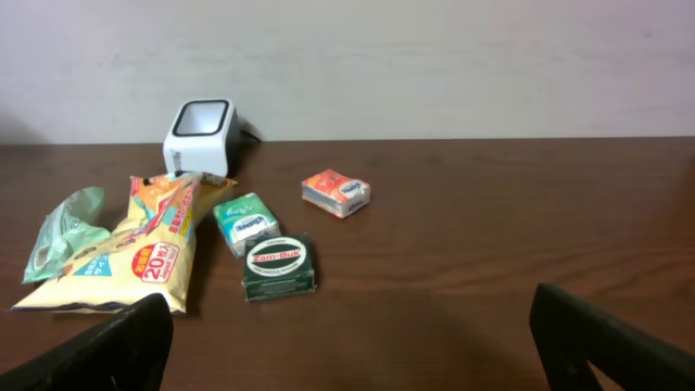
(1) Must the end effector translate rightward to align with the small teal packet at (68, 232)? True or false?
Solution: false
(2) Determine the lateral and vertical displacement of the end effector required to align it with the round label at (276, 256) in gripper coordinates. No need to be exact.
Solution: 64 millimetres to the left / 117 millimetres down
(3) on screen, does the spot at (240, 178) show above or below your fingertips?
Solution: above
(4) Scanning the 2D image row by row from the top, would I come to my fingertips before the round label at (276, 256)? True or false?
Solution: false
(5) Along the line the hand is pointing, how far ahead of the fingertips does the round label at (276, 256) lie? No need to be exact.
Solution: roughly 201 millimetres
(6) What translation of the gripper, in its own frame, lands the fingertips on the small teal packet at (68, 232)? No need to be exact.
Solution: 273 millimetres to the left / 107 millimetres down / 224 millimetres forward
